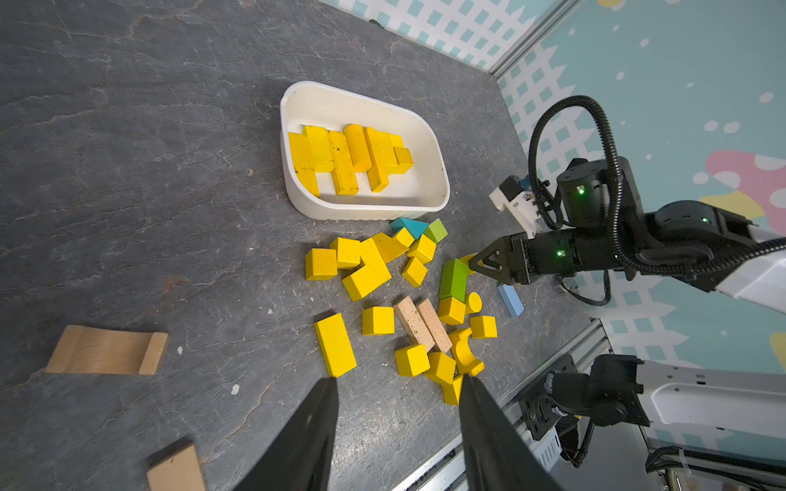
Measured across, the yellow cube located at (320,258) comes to 3.5 cm.
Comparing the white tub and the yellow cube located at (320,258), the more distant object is the white tub.
